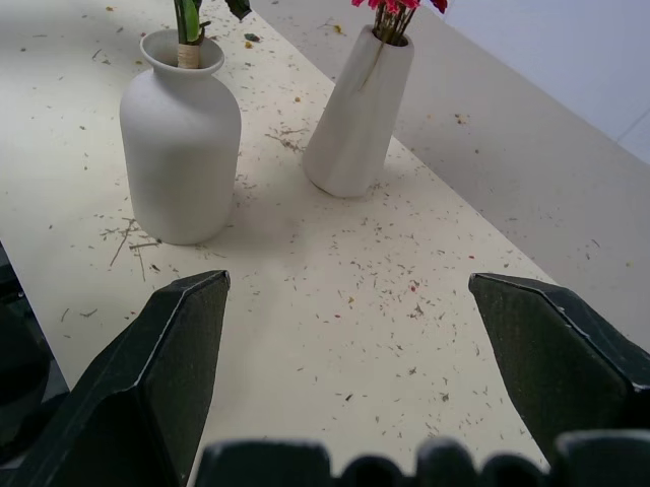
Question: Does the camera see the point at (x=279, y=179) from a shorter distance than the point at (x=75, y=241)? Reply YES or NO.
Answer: NO

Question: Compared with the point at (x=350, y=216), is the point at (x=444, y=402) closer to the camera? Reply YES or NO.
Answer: YES

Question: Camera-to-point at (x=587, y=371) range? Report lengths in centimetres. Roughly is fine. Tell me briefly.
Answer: Somewhere near 6 centimeters.

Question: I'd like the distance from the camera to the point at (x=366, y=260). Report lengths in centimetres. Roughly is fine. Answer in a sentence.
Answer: I'd estimate 34 centimeters.

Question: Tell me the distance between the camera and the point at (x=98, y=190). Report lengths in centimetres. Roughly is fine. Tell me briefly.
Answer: 32 centimeters from the camera.

